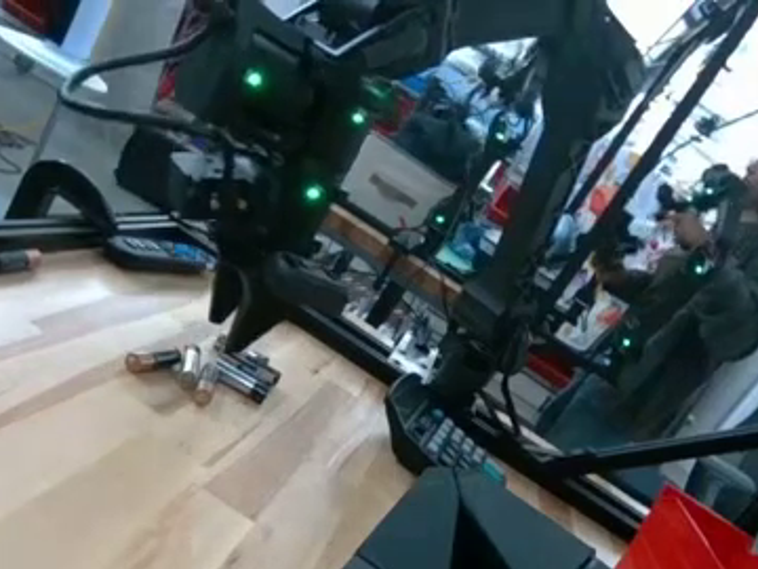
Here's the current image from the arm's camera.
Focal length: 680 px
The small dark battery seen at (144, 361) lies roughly 427 mm from the fingertips.
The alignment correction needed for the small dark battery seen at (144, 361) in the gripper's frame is 194 mm left and 96 mm down.
